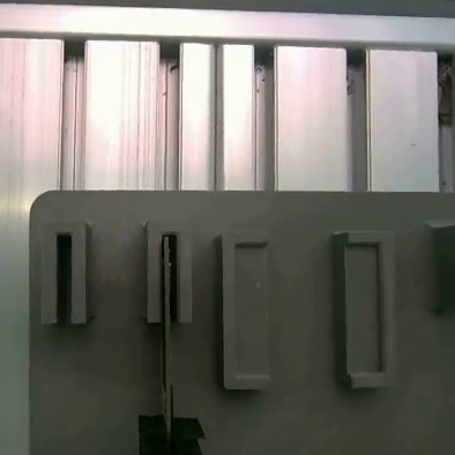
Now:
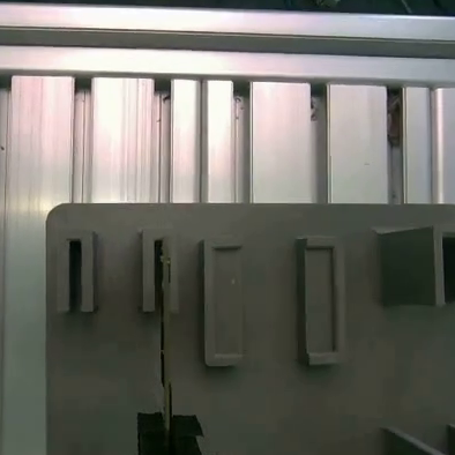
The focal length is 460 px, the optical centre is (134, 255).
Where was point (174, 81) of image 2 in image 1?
[184, 45]
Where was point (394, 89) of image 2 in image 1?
[445, 56]
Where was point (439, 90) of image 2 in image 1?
out of view
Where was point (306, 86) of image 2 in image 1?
[341, 51]
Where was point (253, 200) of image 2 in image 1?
[278, 188]
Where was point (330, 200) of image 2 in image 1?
[371, 188]
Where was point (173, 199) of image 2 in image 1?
[183, 187]
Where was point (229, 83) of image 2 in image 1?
[249, 48]
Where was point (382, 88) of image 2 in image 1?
[432, 54]
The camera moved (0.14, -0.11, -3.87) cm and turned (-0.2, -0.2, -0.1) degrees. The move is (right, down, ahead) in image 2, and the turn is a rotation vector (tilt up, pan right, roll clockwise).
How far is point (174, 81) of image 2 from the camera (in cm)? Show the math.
In image 1: (184, 45)
Lens distortion: small
Corrected for the turn = (184, 45) rotated by (0.2, 0.2, 0.1) degrees = (186, 43)
Shift in y = 43 - 81 = -38 px
Pixels from centre = 43 - 255 = -212 px
Depth = (focal length · move down - pixels from centre · move ahead) / shift = (460 · (-0.11) - (-212) · (-3.87)) / (-38) = (-50.6 - 820.44) / (-38) = -871.04 / (-38) = 22.9 cm
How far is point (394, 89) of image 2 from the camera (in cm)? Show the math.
In image 1: (445, 56)
Lens distortion: too large to triangulate
Depth ≈ 23.5 cm
